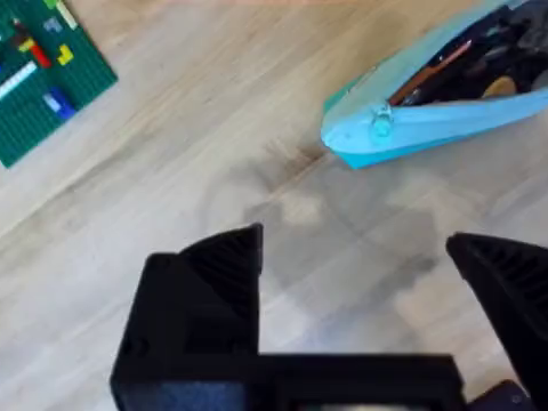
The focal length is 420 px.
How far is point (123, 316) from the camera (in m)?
0.453
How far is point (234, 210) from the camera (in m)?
0.441
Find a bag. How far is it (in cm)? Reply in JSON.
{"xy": [376, 131], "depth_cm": 34.6}
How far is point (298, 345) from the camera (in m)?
0.435
